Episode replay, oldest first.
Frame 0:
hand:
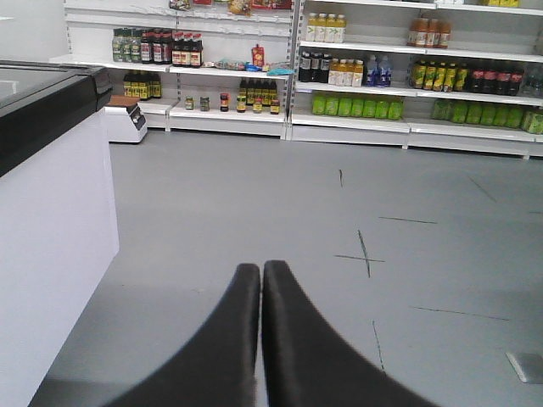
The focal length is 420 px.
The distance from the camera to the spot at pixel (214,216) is 2.11 m.
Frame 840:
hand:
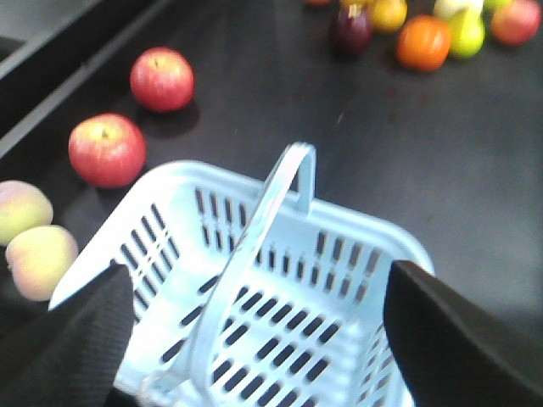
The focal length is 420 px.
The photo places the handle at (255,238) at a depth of 0.25 m.
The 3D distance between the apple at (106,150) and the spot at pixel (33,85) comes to 0.25 m.
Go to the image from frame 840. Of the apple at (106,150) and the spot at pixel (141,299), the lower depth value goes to the spot at pixel (141,299).
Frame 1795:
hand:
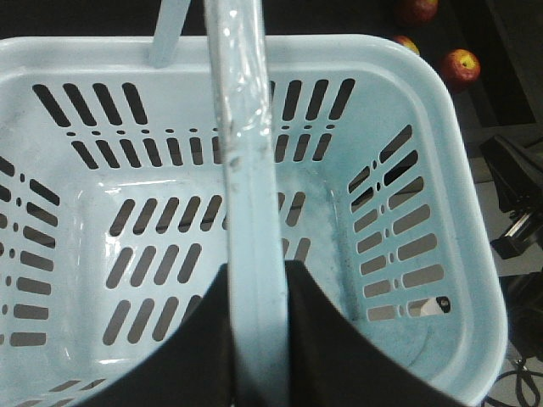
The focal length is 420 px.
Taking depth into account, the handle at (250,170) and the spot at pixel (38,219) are 0.25 m apart.
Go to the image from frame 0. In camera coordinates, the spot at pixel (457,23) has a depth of 3.28 m.
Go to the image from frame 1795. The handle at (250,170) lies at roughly 0.08 m from the camera.
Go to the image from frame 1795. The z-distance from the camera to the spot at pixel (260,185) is 0.08 m.
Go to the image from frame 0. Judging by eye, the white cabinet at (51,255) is 0.82 m from the camera.
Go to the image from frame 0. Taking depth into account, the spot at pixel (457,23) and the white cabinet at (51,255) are 3.43 m apart.
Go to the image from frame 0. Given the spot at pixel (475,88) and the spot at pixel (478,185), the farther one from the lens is the spot at pixel (475,88).
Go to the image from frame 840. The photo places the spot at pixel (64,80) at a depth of 0.73 m.
